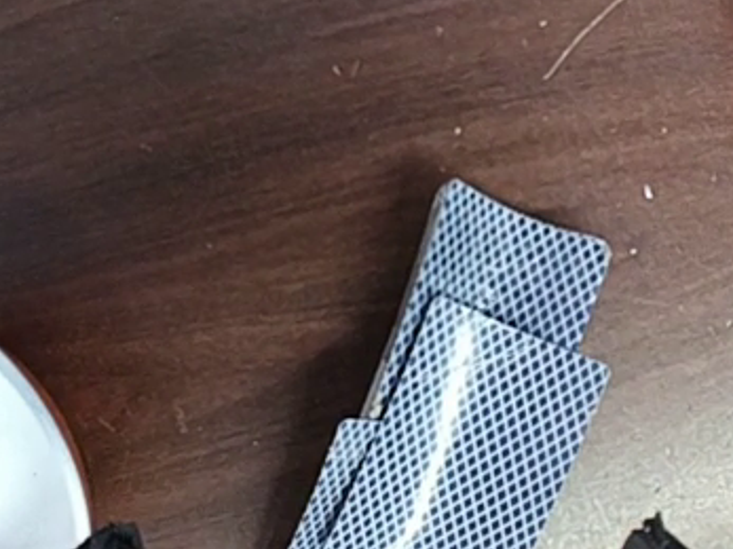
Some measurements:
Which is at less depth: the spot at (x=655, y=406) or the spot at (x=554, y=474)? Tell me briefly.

The spot at (x=554, y=474) is nearer.

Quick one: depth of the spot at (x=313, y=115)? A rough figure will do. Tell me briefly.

Around 226 mm.

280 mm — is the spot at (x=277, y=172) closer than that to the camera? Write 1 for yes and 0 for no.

1

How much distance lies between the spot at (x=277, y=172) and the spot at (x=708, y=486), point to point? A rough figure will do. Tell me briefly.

Approximately 192 mm.

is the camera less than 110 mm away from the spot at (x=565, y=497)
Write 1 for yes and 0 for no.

0

